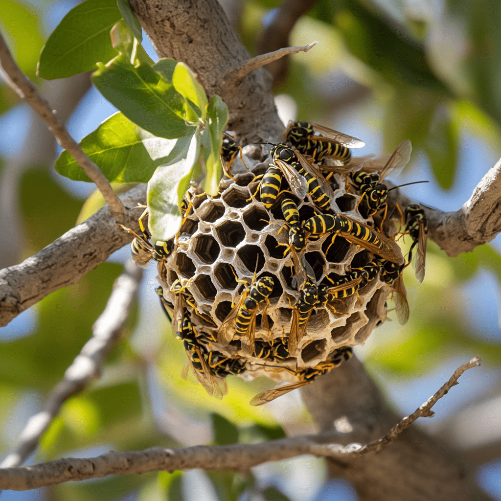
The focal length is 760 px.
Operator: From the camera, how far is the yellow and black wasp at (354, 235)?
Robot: About 153 mm
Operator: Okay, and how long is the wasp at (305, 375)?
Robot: About 26 mm
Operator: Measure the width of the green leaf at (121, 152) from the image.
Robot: About 14 mm
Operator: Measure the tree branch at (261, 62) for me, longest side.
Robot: About 21 mm
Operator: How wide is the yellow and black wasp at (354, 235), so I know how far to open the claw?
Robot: About 4 mm
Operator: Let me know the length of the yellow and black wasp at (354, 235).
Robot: About 20 mm
